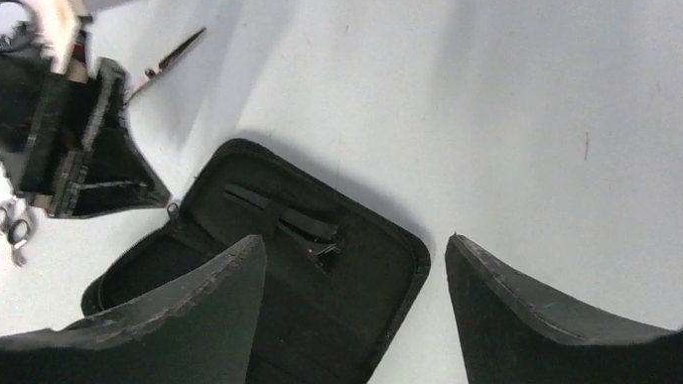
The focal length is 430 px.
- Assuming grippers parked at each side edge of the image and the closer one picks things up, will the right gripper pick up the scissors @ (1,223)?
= no
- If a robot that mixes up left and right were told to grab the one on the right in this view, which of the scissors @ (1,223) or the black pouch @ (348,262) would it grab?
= the scissors
